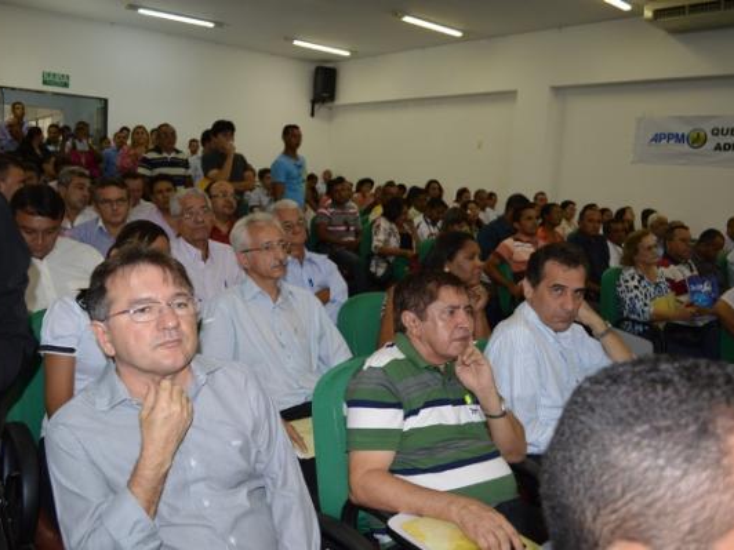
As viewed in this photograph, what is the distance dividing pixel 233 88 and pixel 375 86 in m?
2.87

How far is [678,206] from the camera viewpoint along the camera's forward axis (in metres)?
8.98

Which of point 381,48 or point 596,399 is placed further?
point 381,48

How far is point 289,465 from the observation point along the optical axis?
165 cm

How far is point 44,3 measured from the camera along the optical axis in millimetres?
10047

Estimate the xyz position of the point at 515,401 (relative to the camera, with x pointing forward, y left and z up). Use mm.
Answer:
(2348, -542, -464)

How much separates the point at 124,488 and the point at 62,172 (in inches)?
167

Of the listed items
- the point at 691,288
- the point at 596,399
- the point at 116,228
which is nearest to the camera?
the point at 596,399

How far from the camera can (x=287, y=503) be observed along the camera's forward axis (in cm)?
161

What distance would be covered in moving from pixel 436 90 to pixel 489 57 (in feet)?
4.23

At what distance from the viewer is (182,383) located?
5.14 ft

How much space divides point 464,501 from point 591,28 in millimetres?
9251

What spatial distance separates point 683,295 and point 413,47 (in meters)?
8.41

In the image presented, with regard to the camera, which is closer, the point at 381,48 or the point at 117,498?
the point at 117,498

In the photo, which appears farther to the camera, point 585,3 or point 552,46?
point 552,46

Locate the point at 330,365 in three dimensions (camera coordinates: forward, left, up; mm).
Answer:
(2814, 162, -402)

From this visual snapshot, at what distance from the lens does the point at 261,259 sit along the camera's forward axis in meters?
2.83

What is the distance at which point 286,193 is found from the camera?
712cm

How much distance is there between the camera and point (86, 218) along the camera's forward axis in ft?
15.3

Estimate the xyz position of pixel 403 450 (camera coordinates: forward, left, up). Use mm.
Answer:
(1880, -107, -515)

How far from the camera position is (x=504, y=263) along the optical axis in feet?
18.9

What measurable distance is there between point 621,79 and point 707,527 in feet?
31.6

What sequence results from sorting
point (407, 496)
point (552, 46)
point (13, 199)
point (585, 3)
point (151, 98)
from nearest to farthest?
point (407, 496) → point (13, 199) → point (585, 3) → point (552, 46) → point (151, 98)
